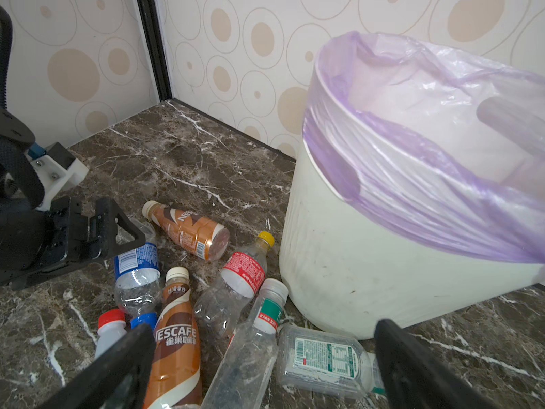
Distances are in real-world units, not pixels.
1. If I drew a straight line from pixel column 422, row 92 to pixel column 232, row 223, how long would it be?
35.1 centimeters.
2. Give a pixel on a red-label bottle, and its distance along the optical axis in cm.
column 242, row 272, 32.0 centimeters
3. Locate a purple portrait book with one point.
This image doesn't seem to have a purple portrait book in it.
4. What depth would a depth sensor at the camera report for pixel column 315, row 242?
23.4 centimeters.
